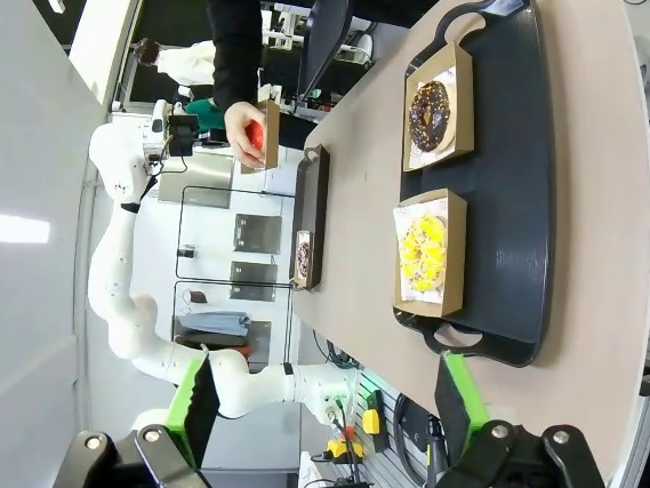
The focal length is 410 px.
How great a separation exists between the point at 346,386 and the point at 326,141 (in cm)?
68.9

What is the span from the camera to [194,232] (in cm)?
435.3

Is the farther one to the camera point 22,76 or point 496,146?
point 22,76

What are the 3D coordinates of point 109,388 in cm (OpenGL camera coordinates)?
(-235.8, -156.6, -391.8)

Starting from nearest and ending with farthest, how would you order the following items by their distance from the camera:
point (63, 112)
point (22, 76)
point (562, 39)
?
1. point (562, 39)
2. point (22, 76)
3. point (63, 112)

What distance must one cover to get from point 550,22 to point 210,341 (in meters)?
4.355

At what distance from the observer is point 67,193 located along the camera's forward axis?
10.958ft

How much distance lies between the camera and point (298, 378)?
113.4cm

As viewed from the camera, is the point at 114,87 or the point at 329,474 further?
the point at 114,87

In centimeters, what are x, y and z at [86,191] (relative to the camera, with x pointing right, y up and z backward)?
(-248.9, 55.8, -381.4)

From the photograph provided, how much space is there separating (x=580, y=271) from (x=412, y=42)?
488 mm

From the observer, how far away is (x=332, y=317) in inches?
36.46

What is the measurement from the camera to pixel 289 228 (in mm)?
4668

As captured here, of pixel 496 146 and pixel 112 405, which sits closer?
pixel 496 146

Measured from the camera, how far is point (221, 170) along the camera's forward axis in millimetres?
4480

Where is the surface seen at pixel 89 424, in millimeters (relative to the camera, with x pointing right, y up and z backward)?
(-2639, -2016, -3819)

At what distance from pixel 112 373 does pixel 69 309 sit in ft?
2.966

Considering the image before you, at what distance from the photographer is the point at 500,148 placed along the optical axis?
403 millimetres

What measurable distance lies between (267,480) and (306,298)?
4010 millimetres

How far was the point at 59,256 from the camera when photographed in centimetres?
323.5

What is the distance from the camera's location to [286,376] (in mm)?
1130

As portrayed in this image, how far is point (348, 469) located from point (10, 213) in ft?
8.776

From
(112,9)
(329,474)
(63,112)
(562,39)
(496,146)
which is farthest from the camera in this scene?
(112,9)
